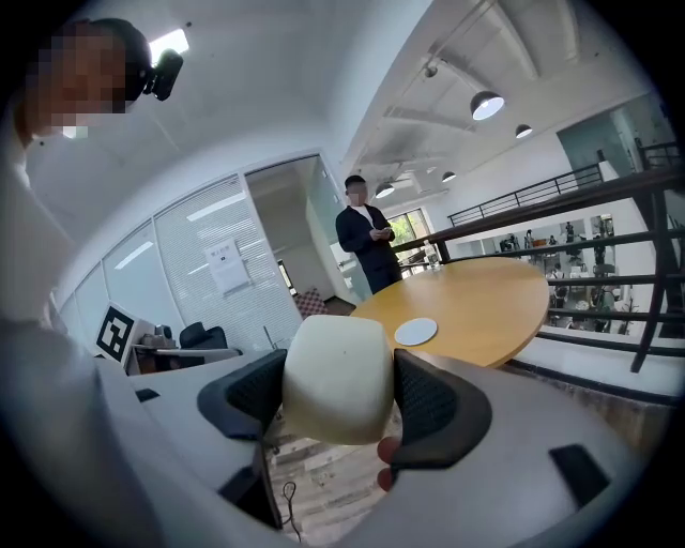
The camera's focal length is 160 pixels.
How far does the surface at (275, 211) lie from the point of view of this shot?

4.16 m

Is the surface at (358, 420) or is the surface at (238, 328) the farther one from the camera?

The surface at (238, 328)

What's the 3D distance the surface at (466, 325) to the surface at (441, 333)?

0.08 m

Give me the range from the camera to the surface at (466, 325).

0.41 m

Let me know the depth of the surface at (441, 333).

0.45 m

